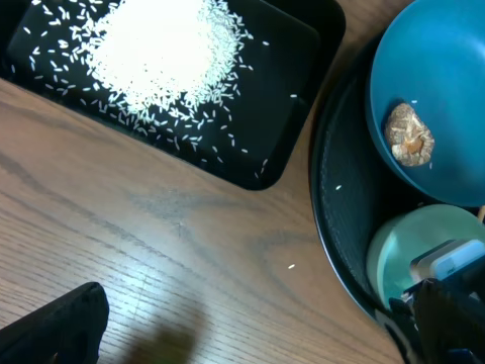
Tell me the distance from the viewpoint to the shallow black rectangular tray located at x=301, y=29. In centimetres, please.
32.3

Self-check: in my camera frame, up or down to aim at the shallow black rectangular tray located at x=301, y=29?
up

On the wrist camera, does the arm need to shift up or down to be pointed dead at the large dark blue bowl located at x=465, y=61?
up

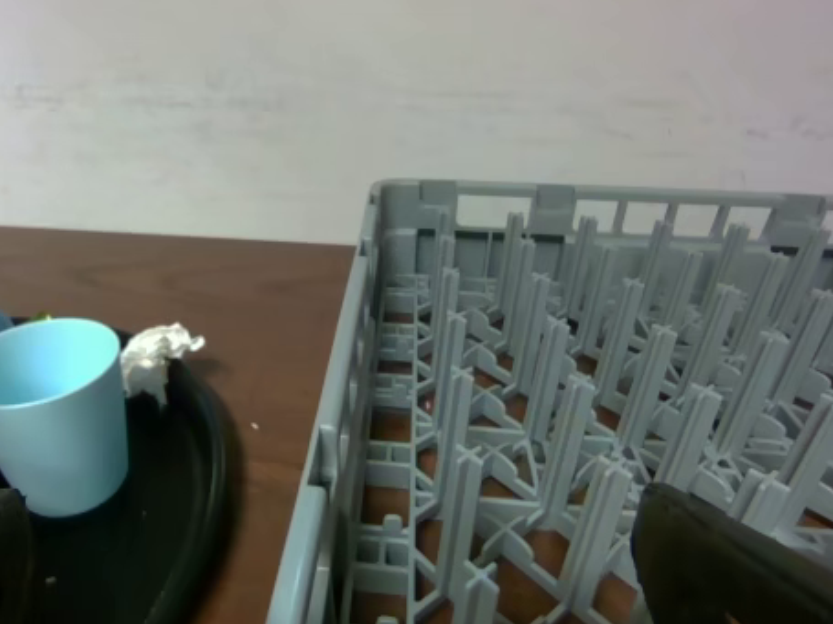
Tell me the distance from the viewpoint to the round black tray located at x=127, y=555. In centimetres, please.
29.1

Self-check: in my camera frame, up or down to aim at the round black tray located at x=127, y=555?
down

